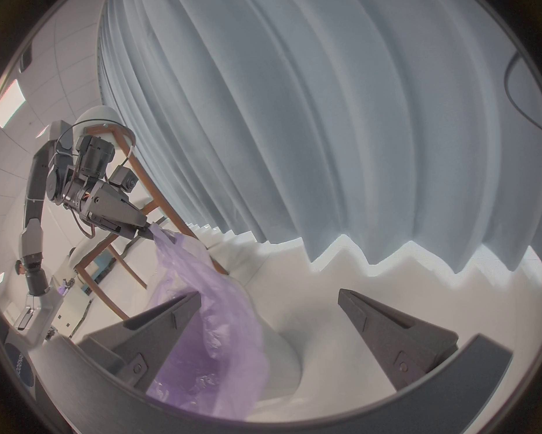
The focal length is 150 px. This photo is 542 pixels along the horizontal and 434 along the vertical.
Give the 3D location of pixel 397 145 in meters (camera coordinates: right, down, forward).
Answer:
(0.205, -0.118, 0.186)

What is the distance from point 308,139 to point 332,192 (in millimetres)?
147

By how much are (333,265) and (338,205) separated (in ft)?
0.560

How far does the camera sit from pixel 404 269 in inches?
10.97

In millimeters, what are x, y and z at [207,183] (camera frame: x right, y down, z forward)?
(-269, -144, 604)

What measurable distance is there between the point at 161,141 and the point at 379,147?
905 mm

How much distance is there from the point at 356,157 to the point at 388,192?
3.31 inches

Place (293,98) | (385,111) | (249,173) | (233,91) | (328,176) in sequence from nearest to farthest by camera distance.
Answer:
(385,111) → (233,91) → (293,98) → (328,176) → (249,173)

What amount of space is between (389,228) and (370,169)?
0.141 m

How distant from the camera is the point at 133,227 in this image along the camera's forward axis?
0.178 meters

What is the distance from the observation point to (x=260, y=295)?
43.3 centimetres

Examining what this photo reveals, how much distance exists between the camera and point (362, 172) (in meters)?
0.226

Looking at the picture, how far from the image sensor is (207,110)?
0.346 meters

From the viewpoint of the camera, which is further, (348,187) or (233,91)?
(348,187)

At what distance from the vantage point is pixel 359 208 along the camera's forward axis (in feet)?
0.956

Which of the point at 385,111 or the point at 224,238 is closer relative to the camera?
the point at 385,111

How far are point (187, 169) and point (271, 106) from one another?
0.562m

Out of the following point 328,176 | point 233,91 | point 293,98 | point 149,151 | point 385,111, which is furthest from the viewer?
point 149,151

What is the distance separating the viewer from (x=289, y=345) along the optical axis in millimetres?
275

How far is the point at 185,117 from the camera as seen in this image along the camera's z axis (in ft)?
1.250

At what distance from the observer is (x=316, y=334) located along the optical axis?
0.893 ft

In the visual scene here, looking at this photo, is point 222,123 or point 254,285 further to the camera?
point 254,285

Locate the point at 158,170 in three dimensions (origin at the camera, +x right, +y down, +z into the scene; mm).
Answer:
(-801, -332, 894)
